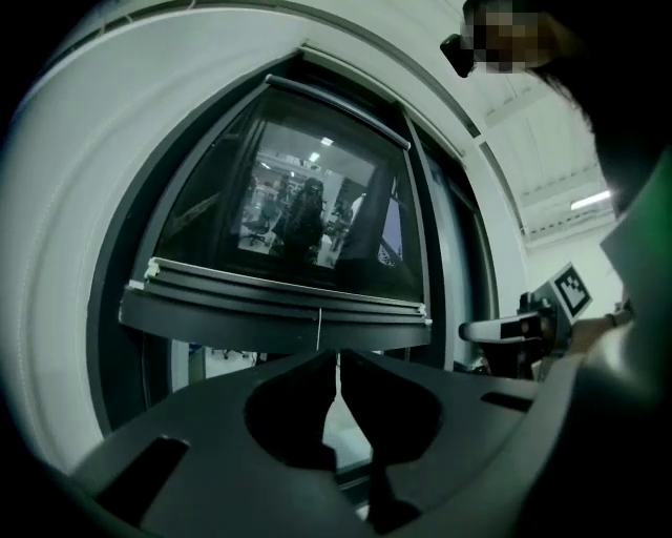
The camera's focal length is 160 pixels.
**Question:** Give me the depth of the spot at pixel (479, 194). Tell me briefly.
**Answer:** It's about 1001 mm away.

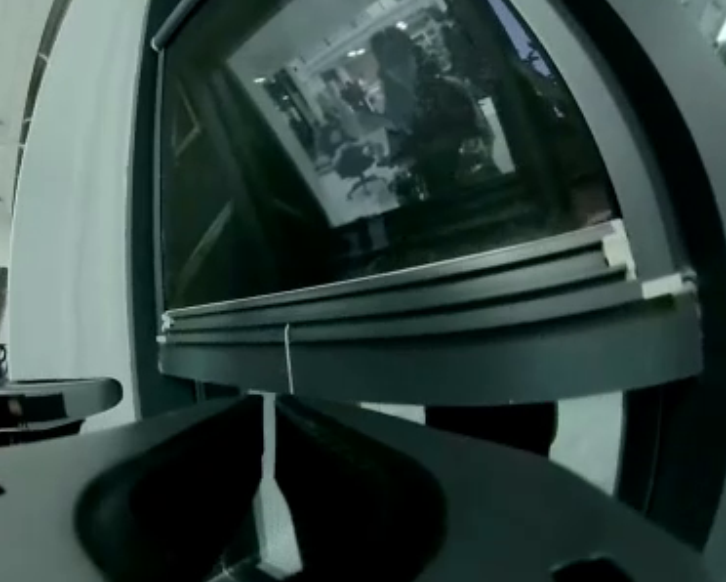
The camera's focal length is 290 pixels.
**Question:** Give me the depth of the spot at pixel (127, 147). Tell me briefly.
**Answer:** It's about 478 mm away.

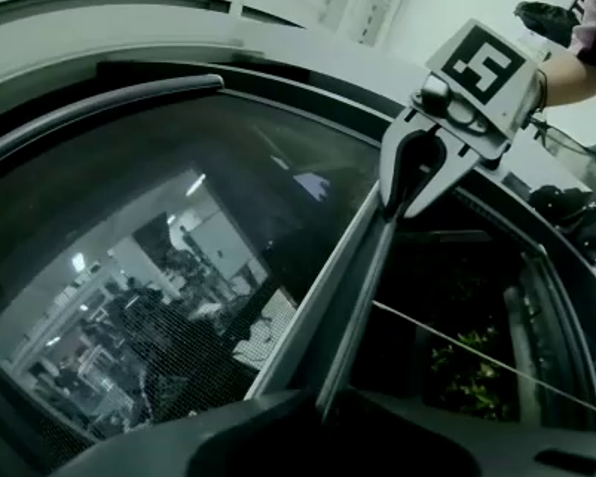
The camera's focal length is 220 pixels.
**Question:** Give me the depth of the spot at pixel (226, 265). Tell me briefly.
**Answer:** It's about 155 mm away.

